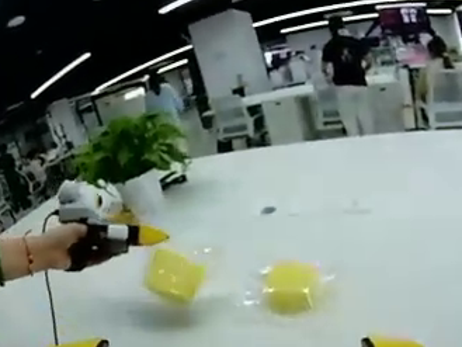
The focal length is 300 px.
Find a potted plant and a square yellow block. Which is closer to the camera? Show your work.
Potted plant: pixel (134, 152), depth ≈ 86.8 cm
Square yellow block: pixel (174, 276), depth ≈ 46.5 cm
Depths: 46.5 < 86.8
Closer: square yellow block
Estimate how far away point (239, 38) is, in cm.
545.3
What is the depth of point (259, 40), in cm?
574.3
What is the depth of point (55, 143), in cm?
498.1
